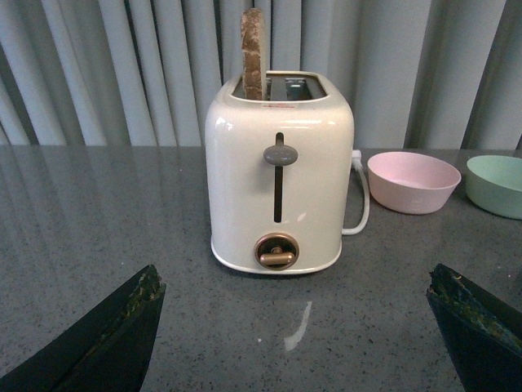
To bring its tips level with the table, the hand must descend 0.153 metres.
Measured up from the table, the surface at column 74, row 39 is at 0.187 metres.
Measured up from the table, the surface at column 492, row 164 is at 0.033 metres.
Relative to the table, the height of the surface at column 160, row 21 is 0.214 metres.
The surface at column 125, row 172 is 0.000 metres above the table.
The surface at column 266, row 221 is 0.073 metres above the table.
